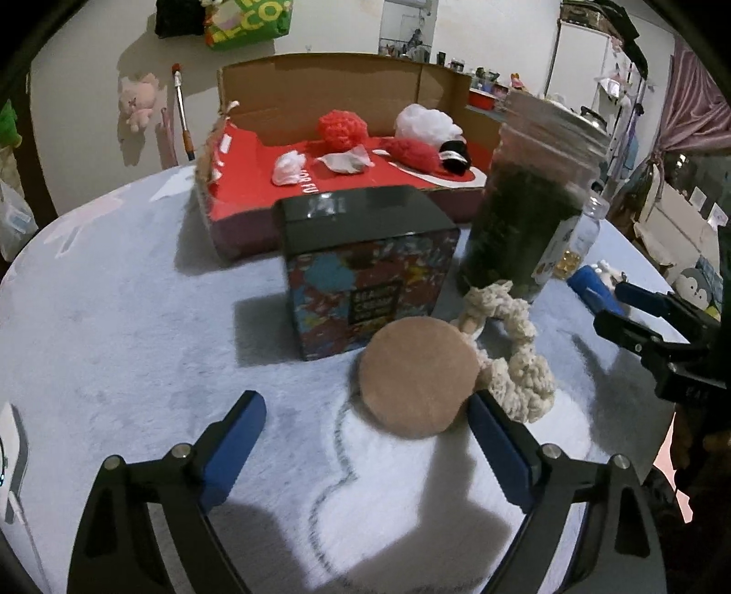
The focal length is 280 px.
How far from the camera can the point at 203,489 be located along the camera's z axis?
5.6 centimetres

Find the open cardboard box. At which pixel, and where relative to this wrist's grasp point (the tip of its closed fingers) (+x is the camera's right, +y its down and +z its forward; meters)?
(319, 92), offset (-0.062, -0.339, 0.154)

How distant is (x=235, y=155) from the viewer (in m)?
0.23

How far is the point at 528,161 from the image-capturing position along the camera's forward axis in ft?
0.31

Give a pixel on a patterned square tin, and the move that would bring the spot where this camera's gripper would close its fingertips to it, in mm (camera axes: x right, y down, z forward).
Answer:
[365, 270], offset (0, -52, -31)

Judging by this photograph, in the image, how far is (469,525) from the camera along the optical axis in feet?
0.28

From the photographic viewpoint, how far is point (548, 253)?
11.7 centimetres

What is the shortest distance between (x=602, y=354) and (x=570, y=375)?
0.156 feet

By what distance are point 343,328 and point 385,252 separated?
41 mm

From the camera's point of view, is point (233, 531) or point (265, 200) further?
point (265, 200)

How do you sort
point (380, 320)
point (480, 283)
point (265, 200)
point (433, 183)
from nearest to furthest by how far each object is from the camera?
point (380, 320)
point (480, 283)
point (265, 200)
point (433, 183)

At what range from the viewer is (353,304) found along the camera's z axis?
11.1 centimetres

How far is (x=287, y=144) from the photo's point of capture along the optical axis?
329 mm

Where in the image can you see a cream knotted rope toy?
(516, 360)

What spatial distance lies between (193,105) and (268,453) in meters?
1.36

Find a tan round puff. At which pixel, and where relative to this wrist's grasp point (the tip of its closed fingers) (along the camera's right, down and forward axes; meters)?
(418,376), offset (0.022, -0.010, -0.016)

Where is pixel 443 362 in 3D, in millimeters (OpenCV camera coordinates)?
(34, 20, 118)

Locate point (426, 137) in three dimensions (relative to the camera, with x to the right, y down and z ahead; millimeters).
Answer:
(76, -225, 294)

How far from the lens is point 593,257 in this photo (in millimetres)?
228

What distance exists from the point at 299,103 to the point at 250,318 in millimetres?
325

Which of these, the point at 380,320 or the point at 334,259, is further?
the point at 380,320
